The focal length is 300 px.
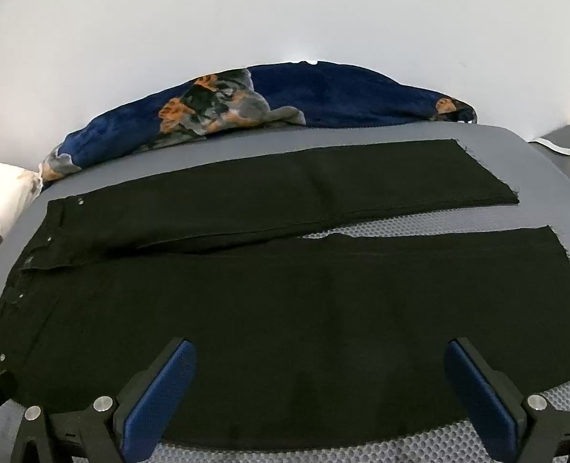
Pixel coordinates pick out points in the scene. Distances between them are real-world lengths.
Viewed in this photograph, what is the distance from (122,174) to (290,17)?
453 millimetres

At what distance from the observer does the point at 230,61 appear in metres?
0.55

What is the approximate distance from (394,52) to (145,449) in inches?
27.13

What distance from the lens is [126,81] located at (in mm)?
554

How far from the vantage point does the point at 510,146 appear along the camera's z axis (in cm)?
45.1

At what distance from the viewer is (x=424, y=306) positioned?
22.3 centimetres

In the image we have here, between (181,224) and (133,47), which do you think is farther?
(133,47)

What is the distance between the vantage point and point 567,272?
214 millimetres

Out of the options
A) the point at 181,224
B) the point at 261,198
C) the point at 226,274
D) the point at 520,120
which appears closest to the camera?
the point at 226,274

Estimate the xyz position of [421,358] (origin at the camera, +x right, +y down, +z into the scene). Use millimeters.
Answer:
(101, 95, 190)

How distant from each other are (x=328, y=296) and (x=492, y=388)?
183mm

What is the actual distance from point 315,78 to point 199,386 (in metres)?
0.52

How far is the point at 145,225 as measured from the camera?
325 mm

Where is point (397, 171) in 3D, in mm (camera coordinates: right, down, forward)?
(154, -85, 385)

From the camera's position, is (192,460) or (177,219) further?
(177,219)

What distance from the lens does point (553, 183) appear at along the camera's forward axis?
0.35 m

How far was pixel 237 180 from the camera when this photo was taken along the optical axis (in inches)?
16.07

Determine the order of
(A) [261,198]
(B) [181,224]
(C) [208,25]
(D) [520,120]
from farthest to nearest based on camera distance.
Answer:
(D) [520,120], (C) [208,25], (A) [261,198], (B) [181,224]

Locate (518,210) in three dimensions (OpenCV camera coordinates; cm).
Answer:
(31.2, -3.6, 30.7)

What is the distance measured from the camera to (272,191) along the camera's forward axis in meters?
0.38

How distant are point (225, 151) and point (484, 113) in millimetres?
616

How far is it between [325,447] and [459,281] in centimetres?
18.7

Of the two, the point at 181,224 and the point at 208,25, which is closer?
the point at 181,224
